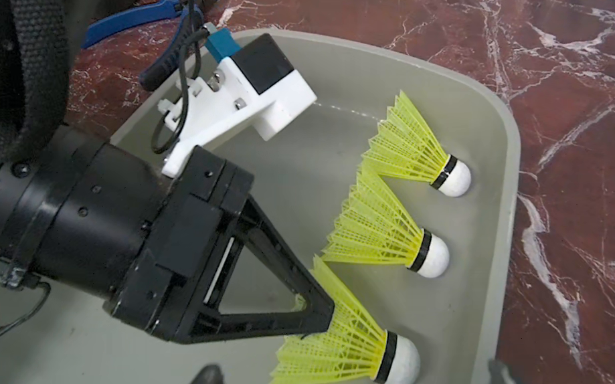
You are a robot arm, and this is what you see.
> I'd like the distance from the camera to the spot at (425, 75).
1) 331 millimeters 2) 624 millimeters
1) 331 millimeters
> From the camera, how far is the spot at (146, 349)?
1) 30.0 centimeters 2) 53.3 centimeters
1) 30.0 centimeters
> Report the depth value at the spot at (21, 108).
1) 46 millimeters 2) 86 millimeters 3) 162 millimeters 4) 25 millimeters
3) 162 millimeters
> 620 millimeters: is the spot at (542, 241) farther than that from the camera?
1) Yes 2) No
2) No
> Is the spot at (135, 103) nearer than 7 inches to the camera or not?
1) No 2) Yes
1) No
